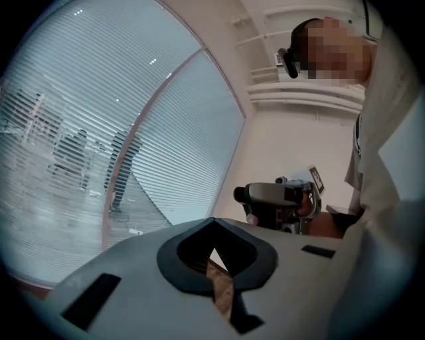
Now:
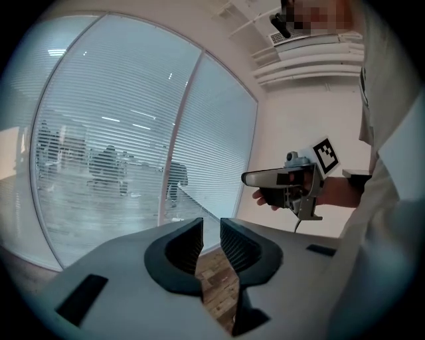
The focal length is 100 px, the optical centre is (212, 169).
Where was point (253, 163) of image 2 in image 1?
[229, 182]
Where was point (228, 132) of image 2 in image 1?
[205, 141]
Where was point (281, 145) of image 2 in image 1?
[261, 167]
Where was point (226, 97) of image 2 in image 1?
[212, 101]
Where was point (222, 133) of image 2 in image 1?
[199, 140]
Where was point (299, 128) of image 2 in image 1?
[282, 152]
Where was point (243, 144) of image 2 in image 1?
[221, 158]
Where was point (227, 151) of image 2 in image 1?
[200, 163]
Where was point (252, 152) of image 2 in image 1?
[229, 169]
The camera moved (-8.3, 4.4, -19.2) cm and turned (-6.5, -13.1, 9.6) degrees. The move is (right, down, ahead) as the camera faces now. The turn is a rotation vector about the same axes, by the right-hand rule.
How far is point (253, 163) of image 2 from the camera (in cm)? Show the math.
Same point in image 1: (229, 182)
Lens distortion: small
Without the rotation = (229, 182) rotated by (6.5, 13.1, -9.6) degrees = (255, 166)
Disparity in y = 166 - 163 = 3 px, too small to triangulate
Depth by eye ~ 149.0 cm
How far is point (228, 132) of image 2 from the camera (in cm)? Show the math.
Same point in image 1: (205, 141)
Lens distortion: small
Without the rotation = (205, 141) rotated by (6.5, 13.1, -9.6) degrees = (222, 128)
Disparity in x = 222 - 228 = -6 px, too small to triangulate
Depth by eye ~ 107.0 cm
